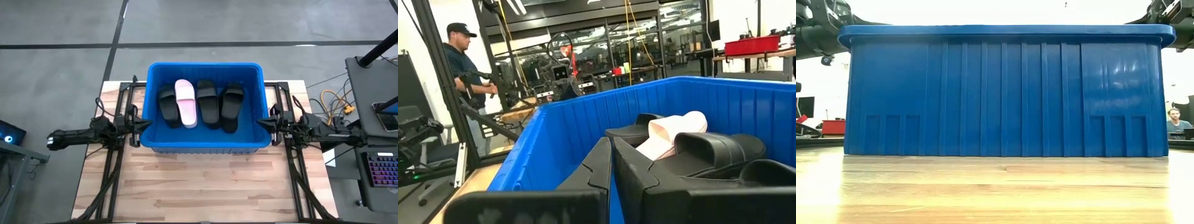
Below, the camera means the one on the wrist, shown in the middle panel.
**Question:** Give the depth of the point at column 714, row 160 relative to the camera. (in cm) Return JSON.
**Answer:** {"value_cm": 31.6}

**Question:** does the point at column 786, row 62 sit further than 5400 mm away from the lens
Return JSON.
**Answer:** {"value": false}

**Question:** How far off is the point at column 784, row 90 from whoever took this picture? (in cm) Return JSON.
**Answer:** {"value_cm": 31.0}

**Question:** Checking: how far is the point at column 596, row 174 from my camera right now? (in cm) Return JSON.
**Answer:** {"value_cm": 6.6}

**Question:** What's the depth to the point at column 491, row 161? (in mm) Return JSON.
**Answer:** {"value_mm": 789}

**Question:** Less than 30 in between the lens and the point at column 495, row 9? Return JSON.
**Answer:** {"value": false}

